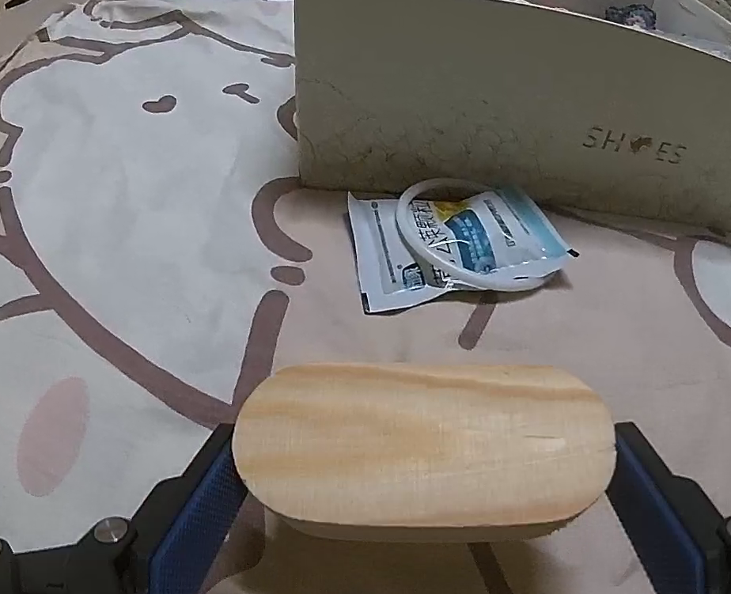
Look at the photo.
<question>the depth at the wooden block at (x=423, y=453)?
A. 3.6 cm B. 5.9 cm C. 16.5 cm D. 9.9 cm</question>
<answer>D</answer>
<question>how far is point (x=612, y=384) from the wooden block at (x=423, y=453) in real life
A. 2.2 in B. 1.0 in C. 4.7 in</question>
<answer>C</answer>
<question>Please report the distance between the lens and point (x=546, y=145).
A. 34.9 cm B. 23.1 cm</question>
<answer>B</answer>
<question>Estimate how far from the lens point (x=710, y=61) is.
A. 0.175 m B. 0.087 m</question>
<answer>A</answer>
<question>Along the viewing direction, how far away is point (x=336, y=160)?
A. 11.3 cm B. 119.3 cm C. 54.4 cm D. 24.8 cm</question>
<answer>D</answer>
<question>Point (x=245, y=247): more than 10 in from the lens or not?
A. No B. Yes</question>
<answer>A</answer>
